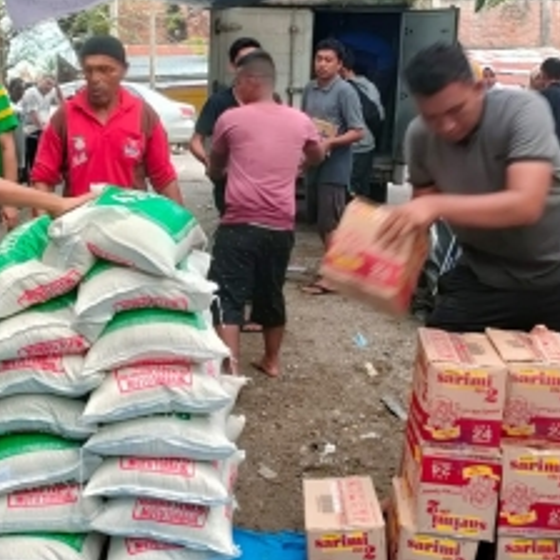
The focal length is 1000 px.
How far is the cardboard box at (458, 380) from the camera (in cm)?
300.8
